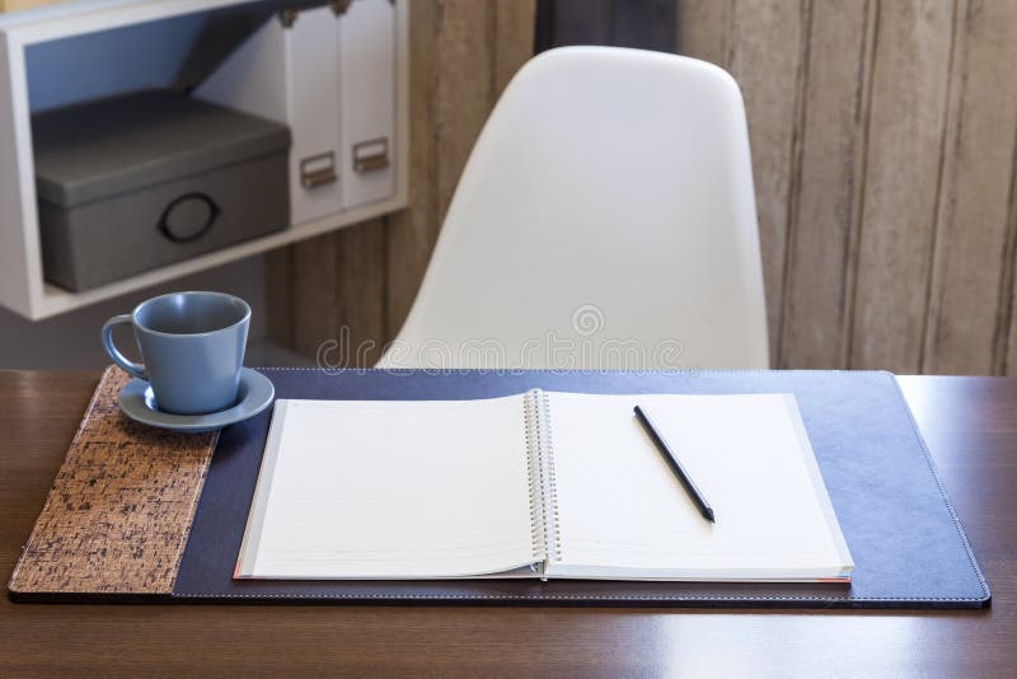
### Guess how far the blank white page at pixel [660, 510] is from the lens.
I'd say 162cm.

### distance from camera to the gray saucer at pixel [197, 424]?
Somewhere near 170cm.

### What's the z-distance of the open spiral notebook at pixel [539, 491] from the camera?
Estimated at 163cm.

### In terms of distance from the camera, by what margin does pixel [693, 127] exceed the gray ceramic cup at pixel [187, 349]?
Roughly 54cm farther from the camera.

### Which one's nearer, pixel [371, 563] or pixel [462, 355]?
Closer: pixel [371, 563]

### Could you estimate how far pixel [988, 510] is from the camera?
164cm, roughly.

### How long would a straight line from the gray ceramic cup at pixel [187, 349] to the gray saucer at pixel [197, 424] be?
It comes to 6cm.

